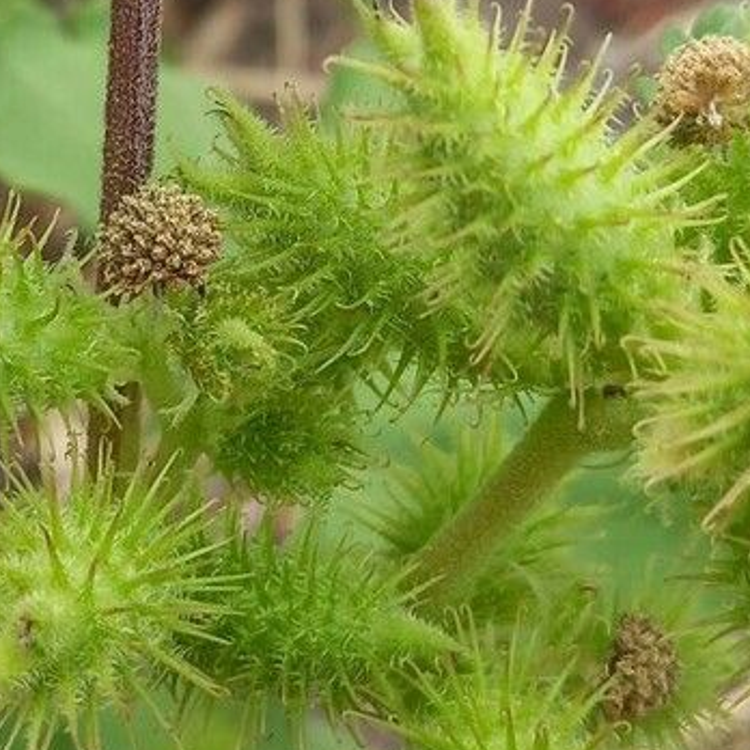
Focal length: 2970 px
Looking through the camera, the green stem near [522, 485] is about 149 millimetres away.
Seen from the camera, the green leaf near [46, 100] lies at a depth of 214 millimetres.
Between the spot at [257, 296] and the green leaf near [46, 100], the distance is 75 millimetres.
